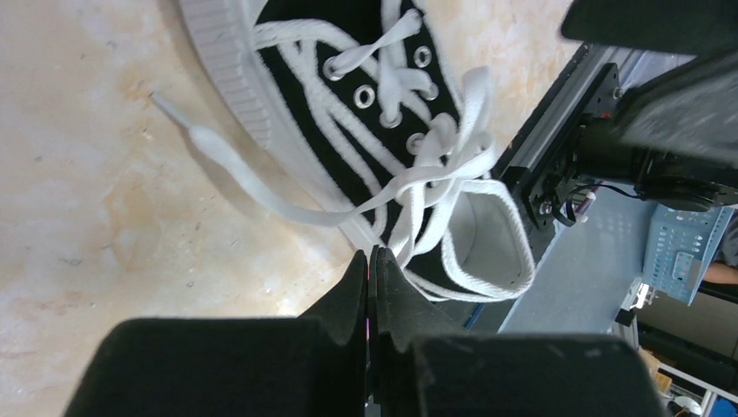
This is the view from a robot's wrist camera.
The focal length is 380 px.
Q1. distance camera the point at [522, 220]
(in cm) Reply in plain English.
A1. About 36.6 cm from the camera.

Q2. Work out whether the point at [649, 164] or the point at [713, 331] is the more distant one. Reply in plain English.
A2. Probably the point at [713, 331].

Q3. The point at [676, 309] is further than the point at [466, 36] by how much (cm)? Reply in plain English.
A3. The gap is 353.4 cm.

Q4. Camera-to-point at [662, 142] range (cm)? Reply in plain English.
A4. That's 8.9 cm.

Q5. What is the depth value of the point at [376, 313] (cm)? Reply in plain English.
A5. The depth is 8.6 cm.

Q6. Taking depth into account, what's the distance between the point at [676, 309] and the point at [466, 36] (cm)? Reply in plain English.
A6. Looks like 478.4 cm.

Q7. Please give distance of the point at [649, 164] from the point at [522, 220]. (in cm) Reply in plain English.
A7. That's roughly 11.6 cm.

